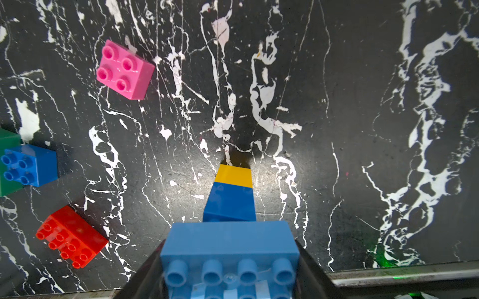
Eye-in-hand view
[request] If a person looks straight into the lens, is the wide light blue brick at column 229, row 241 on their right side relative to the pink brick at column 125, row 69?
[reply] no
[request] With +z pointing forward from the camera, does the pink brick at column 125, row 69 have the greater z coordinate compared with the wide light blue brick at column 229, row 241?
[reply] yes
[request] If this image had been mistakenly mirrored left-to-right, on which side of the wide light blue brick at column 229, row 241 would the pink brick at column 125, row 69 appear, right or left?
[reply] right
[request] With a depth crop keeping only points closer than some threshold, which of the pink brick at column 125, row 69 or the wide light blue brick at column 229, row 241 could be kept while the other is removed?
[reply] the wide light blue brick
